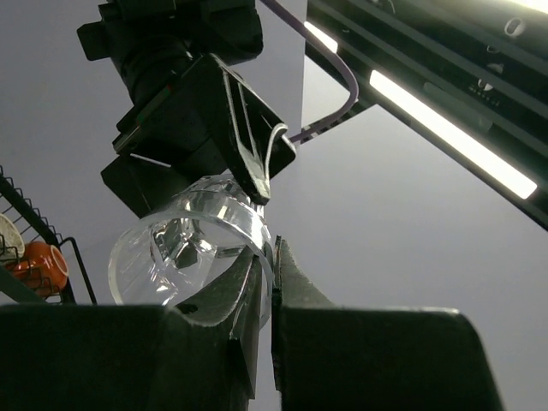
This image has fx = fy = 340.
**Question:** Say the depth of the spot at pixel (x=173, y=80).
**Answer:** 19.5 cm

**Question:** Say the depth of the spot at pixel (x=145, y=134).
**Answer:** 20.0 cm

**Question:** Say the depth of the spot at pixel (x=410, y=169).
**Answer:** 94.3 cm

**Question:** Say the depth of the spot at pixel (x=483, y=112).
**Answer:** 185.8 cm

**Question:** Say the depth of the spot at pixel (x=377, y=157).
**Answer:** 97.8 cm

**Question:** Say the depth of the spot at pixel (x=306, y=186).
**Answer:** 91.7 cm

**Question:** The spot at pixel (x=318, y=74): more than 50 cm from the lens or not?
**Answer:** yes

